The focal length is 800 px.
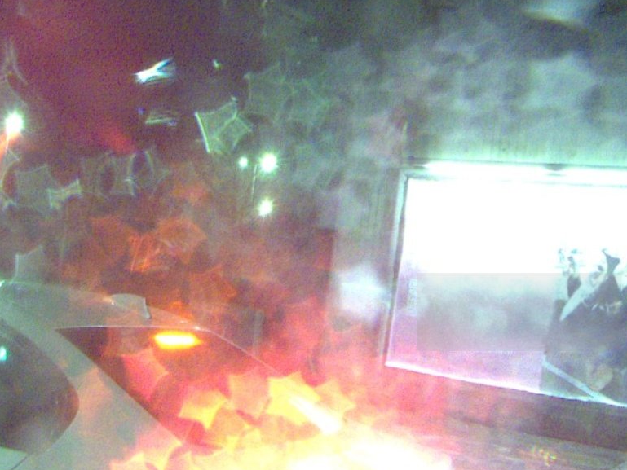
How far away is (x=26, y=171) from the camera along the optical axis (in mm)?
72397

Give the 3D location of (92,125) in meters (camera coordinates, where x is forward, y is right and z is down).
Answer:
(28.72, -8.08, -3.89)

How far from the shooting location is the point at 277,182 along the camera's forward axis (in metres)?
37.1

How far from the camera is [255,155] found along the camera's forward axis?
37.7 m

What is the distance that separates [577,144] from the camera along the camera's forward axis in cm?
1084

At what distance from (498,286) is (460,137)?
197 cm

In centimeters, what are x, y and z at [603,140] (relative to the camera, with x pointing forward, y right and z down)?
(1075, 343, -108)

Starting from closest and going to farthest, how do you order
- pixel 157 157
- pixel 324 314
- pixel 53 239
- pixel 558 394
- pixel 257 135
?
pixel 558 394 < pixel 324 314 < pixel 157 157 < pixel 257 135 < pixel 53 239

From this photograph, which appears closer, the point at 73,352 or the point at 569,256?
the point at 73,352

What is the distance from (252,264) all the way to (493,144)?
655 cm

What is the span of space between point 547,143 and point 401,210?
6.28 feet

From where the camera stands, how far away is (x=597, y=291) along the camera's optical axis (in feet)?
34.4

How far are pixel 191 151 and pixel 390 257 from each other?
26.6 m

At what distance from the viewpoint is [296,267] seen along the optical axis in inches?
629

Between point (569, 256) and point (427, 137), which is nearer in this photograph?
point (569, 256)

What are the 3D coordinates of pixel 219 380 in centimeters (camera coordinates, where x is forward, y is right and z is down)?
(312, -37, 55)

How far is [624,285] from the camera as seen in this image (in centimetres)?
1041

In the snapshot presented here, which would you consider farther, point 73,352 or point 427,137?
point 427,137

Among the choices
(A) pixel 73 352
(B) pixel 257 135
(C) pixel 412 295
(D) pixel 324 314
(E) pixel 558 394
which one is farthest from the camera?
(B) pixel 257 135

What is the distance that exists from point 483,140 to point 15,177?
67260 mm

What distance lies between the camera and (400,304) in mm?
11165

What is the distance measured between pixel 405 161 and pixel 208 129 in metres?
27.0

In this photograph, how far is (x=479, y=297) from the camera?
1085 centimetres
